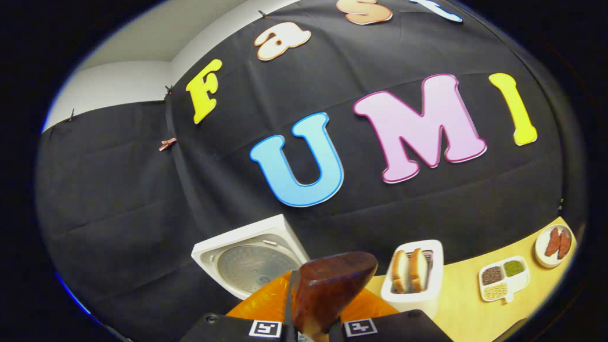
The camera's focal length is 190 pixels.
farther of the surface at [362, 302] and the surface at [322, 114]: The surface at [322, 114]
farther of the surface at [284, 261] and the surface at [305, 207]: The surface at [305, 207]
farther of the surface at [427, 84] and the surface at [411, 287]: The surface at [427, 84]
estimated depth of the surface at [255, 240]: 12.2 inches
dist the surface at [255, 240] to the surface at [305, 207]: 14.5 inches
